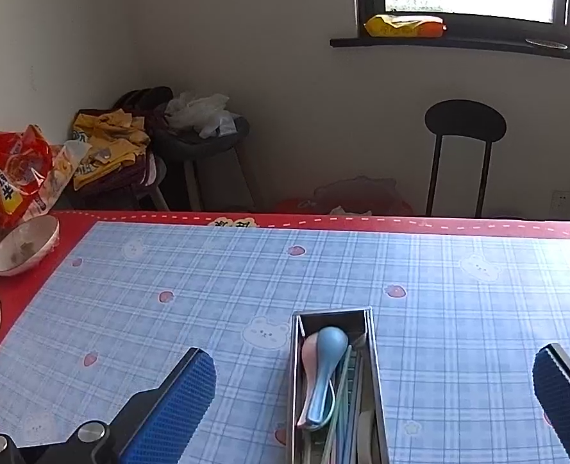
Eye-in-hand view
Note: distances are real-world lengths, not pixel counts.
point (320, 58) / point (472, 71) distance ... 503 millimetres.
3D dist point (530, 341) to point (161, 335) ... 504 millimetres.
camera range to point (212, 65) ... 1333 millimetres.
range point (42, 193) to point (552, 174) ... 1651 millimetres.
